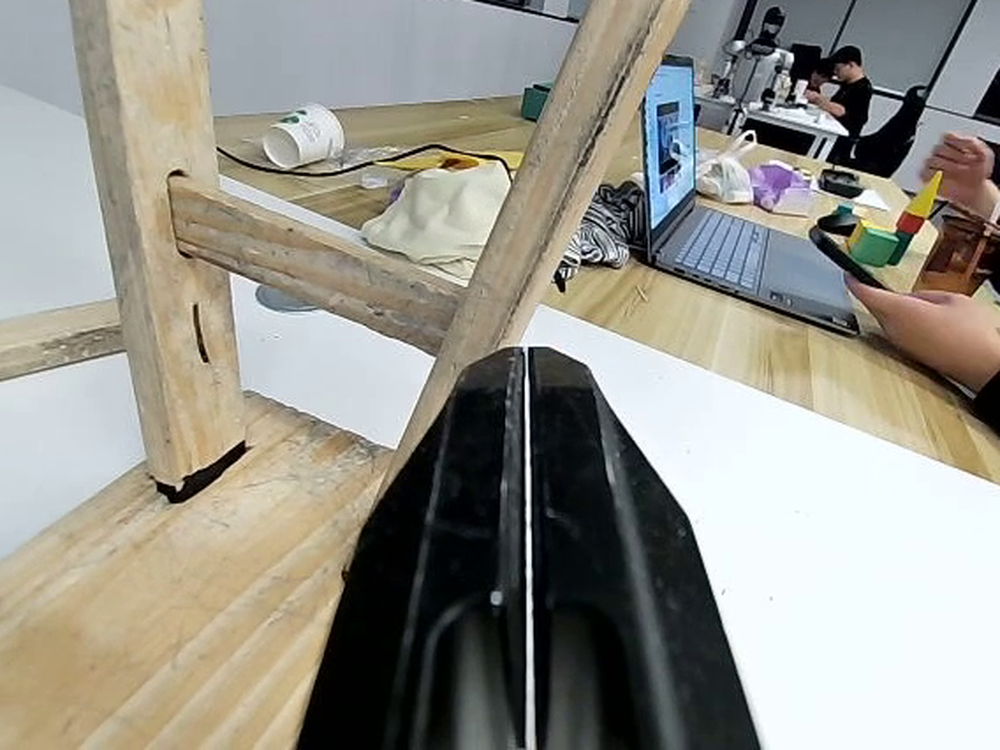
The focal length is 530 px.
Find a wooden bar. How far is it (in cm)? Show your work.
Location: (360, 284)
Edge pixels: (294, 294), (319, 230)
Apparent size = √((319 - 294)² + (294 - 230)²) = 69 px
Actual size ≈ 2.3 cm
Depth = focal length × actual size / apparent size = 530 × 2.3 / 69 = 17.7 cm
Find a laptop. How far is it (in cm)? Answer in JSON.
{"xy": [750, 261], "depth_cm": 65.3}
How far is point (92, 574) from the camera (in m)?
0.188
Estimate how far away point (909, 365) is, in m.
0.516
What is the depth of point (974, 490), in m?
0.360
